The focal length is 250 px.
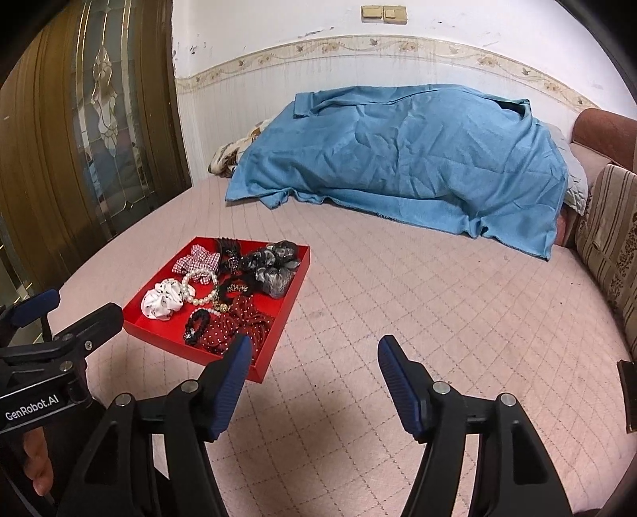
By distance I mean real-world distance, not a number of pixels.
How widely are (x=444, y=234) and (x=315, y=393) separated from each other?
0.44 m

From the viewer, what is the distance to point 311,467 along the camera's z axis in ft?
0.55

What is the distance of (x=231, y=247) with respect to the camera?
1.331 feet

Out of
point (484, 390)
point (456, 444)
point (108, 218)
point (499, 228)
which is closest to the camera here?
point (456, 444)

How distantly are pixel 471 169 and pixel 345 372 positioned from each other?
536 mm

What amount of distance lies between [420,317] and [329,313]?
0.13 meters

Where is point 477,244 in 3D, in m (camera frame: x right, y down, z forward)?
(0.365, -0.068, 0.455)

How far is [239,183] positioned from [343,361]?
0.62 meters

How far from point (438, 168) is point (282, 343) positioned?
51.9 cm

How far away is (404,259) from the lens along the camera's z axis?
0.42 m

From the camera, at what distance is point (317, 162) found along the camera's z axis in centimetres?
59.9

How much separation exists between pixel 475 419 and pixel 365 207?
1.903 ft

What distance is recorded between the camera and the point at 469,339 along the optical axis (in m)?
0.27

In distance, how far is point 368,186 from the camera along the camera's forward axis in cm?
58.7

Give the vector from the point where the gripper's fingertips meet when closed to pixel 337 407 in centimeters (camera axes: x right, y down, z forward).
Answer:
(2.2, 9.8, 8.9)

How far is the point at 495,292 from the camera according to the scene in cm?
33.7

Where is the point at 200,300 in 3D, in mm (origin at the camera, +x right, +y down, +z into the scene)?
(-167, 38, 332)

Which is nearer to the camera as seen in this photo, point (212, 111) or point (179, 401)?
point (179, 401)

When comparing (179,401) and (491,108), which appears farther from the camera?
(491,108)

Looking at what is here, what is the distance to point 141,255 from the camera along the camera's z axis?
468 millimetres

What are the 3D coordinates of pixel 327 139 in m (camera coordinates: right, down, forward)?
(0.038, -0.383, 0.618)

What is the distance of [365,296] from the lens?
1.159 feet

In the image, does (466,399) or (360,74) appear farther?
(360,74)

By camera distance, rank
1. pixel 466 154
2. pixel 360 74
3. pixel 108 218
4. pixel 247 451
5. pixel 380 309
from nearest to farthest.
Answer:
pixel 247 451
pixel 380 309
pixel 466 154
pixel 360 74
pixel 108 218

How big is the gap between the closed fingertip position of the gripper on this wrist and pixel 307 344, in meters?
0.17

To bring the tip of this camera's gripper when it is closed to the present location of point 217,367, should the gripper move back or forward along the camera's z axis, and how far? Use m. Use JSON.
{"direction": "back", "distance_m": 0.044}

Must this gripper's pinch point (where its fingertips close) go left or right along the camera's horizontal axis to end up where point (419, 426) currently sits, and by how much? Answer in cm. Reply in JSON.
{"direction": "right", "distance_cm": 3.2}
